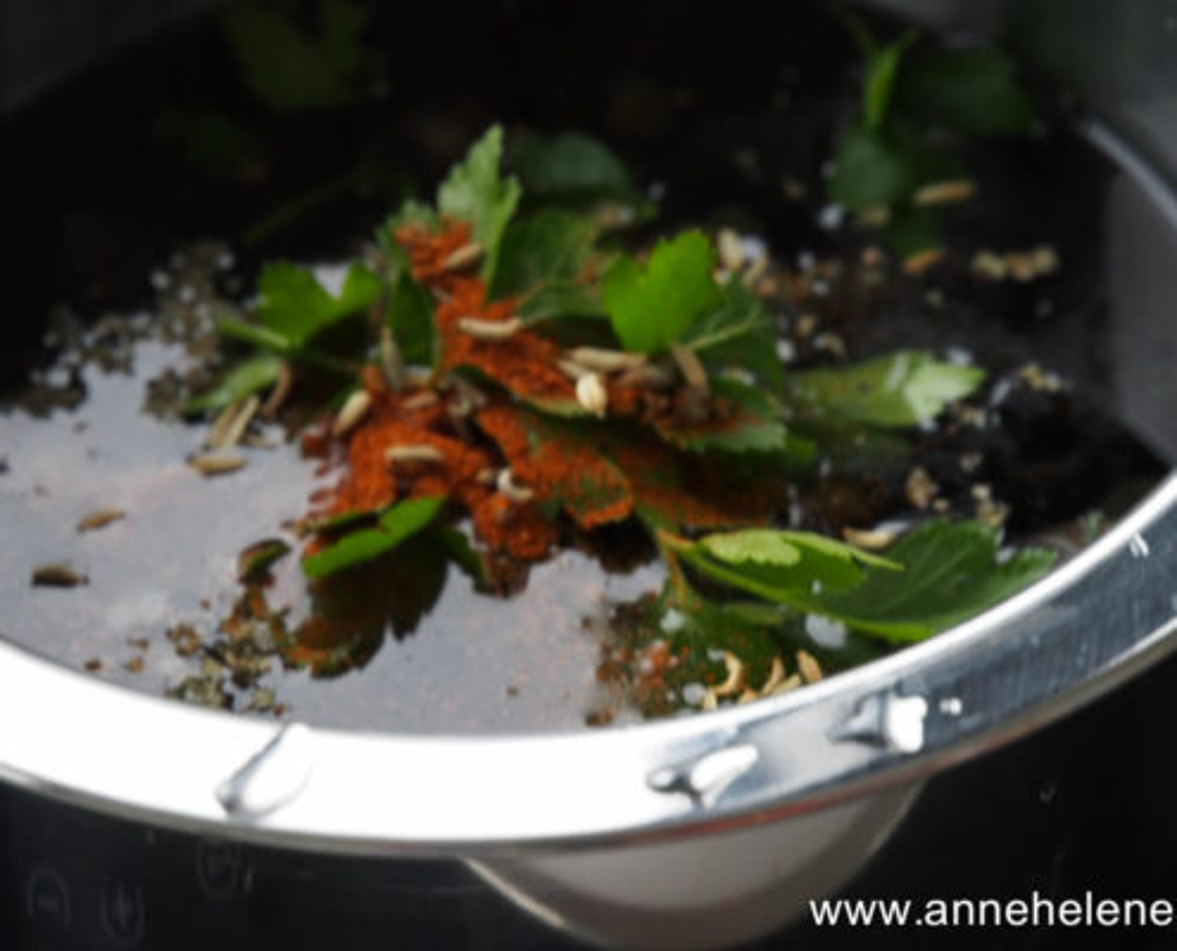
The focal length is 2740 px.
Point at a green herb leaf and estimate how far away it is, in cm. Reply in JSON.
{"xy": [935, 581], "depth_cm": 22.7}
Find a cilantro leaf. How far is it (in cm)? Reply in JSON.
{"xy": [876, 583], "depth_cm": 22.5}
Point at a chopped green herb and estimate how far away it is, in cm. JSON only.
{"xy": [888, 388], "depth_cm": 25.2}
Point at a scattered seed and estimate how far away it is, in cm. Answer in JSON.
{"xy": [605, 360], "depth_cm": 24.1}
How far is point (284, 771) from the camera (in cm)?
19.6
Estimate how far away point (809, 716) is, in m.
0.198
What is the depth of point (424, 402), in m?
0.243
